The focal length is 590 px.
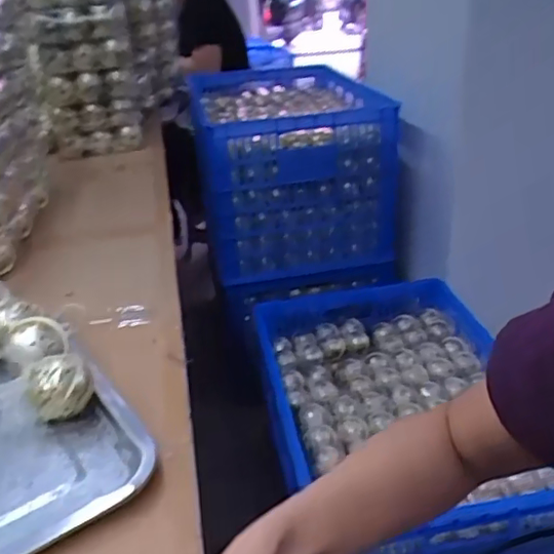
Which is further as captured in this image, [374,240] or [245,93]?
[245,93]

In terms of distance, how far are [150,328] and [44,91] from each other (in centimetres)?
77.5

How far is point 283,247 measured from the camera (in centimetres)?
154.5

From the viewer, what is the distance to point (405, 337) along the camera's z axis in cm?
140.6

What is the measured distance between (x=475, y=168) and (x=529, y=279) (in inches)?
13.10

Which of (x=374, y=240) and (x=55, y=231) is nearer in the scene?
(x=55, y=231)

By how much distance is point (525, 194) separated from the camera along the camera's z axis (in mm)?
1469

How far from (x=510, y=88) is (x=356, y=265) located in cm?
56.9

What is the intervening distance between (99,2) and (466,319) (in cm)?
108.7

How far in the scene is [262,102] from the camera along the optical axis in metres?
1.94

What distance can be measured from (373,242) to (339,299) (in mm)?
206

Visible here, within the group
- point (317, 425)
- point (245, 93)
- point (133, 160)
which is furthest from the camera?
point (245, 93)

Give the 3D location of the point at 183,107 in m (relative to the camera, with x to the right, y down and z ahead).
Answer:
(-0.386, -0.698, 2.425)

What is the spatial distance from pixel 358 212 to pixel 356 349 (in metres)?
0.38

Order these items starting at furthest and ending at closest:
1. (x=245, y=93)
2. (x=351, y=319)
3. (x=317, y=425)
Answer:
(x=245, y=93), (x=351, y=319), (x=317, y=425)

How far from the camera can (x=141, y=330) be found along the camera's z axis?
2.126 ft

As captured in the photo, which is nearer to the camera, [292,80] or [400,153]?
[400,153]

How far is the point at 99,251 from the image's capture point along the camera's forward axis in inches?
34.60

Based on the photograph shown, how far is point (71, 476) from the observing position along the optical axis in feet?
1.51

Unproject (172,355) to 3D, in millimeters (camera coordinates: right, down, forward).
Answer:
(-109, 82, 615)

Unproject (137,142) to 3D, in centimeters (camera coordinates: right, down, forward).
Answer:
(-30.5, -29.6, 129.6)

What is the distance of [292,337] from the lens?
1.40 meters

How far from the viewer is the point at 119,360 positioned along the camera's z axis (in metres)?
0.60
